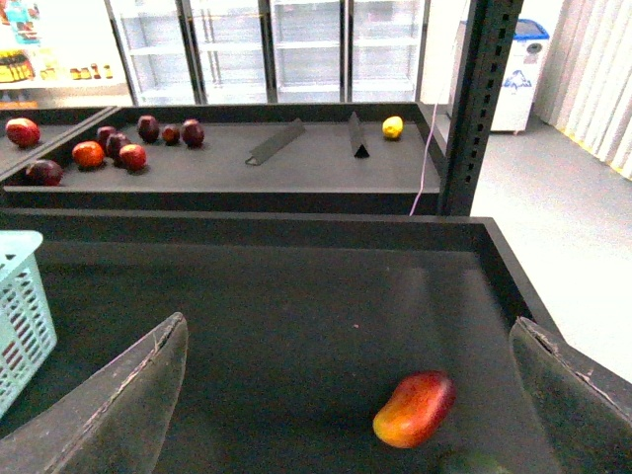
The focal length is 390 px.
Q1. So how far away from us is the mango near x=415, y=408 in this picture? (Unit: millimeters) No need to be exact.
A1. 460

Q2. So how far away from us is the spot at pixel x=368, y=440 in this picture? (Unit: millimeters) No need to be exact.
A2. 473

Q3. So how far away from us is the spot at pixel x=499, y=318 in this picture? (Unit: millimeters) No need to be exact.
A3. 654

Q4. So how far away from us is the spot at pixel x=148, y=118 in this picture? (Unit: millimeters) No need to be exact.
A4. 1352

